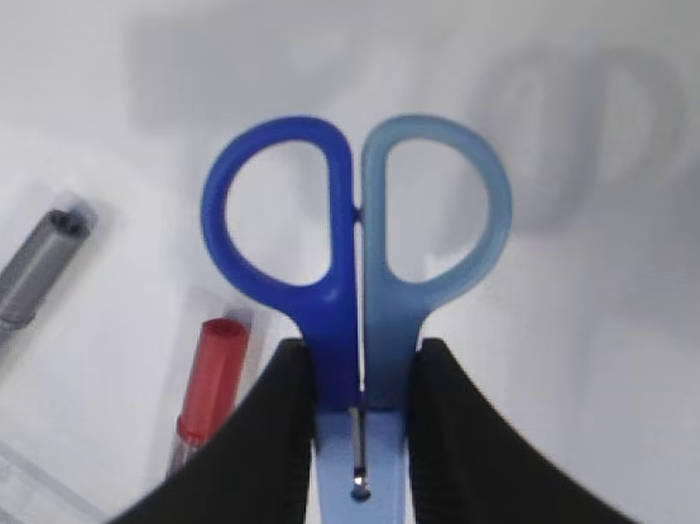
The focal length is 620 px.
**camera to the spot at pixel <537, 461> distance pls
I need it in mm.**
78 mm

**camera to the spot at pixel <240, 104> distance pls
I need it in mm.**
142 mm

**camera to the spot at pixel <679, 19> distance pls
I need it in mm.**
125 mm

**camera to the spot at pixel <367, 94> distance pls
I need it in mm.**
138 mm

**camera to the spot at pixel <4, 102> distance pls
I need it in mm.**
148 mm

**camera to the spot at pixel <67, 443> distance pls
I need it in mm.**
186 mm

